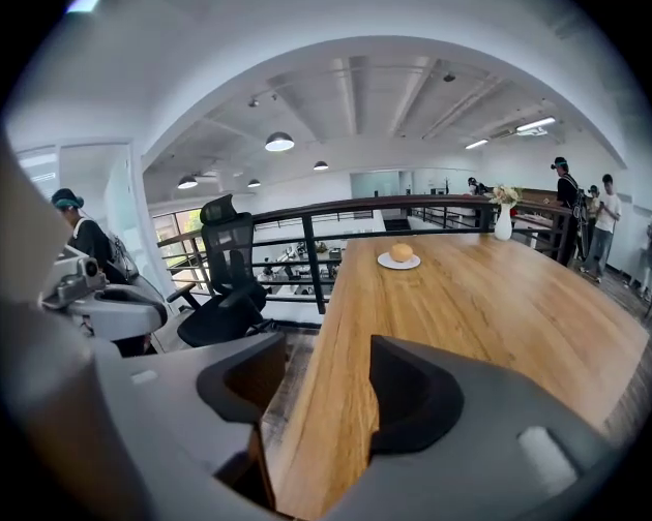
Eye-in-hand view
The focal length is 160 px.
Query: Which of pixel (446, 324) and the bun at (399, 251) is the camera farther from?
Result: bun at (399, 251)
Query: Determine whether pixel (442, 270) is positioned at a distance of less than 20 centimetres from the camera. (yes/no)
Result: no
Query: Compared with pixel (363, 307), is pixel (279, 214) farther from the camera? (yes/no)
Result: yes
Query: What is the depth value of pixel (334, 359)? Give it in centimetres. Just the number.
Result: 28.1
